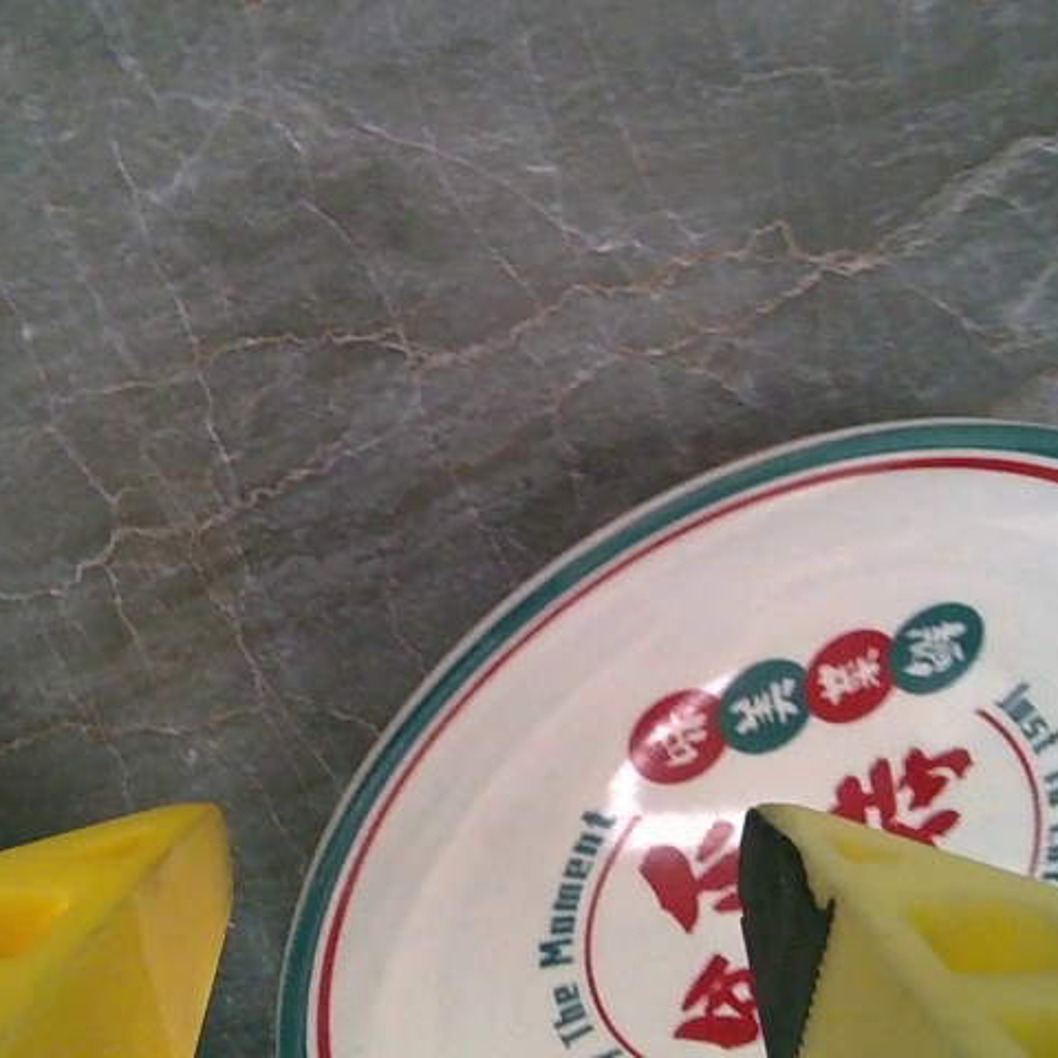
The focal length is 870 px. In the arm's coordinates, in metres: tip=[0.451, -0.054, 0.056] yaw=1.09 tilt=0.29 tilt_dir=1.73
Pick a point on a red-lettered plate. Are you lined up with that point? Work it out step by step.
Red-lettered plate: at (803, 726)
Spot straight below the gripper: (435, 747)
Gap right in the image ~ 0.062 m
Gap up in the image ~ -0.011 m, ignoring height (the point only appears above the landing spot because of the viewpoint)
Image right, in the arm's axes = (cos(yaw), sin(yaw)) = (cos(1.09), sin(1.09)) = (0.462, 0.887)
Image up, in the arm's axes = (-sin(yaw), cos(yaw)) = (-0.887, 0.462)
Move = gap right * image right + gap up * image up = 0.062 * (0.462, 0.887) + (-0.011) * (-0.887, 0.462) = (0.038, 0.050) m
New position = tip + move = (0.451, -0.054) + (0.038, 0.050) = (0.489, -0.004) m
Distance to move = sqrt(0.038**2 + 0.050**2) = 0.063 m
Lined up (within 0.02 m)? 0.063 >= 0.02, so no
